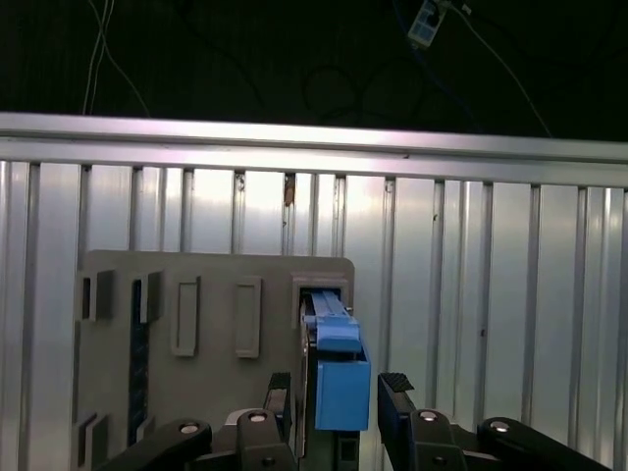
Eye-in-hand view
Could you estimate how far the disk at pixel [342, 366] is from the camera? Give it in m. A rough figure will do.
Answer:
0.15
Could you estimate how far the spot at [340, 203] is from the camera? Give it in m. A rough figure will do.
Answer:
0.31
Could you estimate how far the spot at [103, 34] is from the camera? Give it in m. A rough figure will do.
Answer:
1.13
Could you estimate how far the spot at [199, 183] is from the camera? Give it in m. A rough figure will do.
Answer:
0.31
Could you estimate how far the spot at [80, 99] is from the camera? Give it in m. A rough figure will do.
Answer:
1.12
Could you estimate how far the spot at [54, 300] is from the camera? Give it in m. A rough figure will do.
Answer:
0.30
